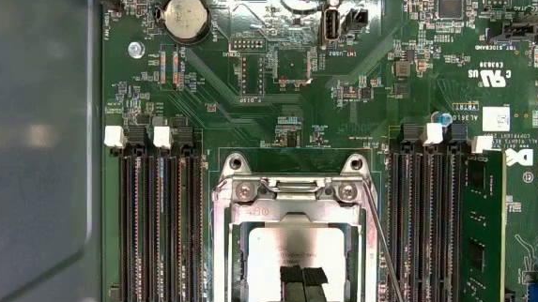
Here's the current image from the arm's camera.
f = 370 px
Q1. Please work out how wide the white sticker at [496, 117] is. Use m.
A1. Around 0.013 m.

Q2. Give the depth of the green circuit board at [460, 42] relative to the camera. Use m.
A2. Around 0.174 m.

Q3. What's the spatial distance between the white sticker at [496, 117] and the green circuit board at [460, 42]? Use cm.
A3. Around 3.9 cm.

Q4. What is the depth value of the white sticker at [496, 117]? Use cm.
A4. Around 17.4 cm.

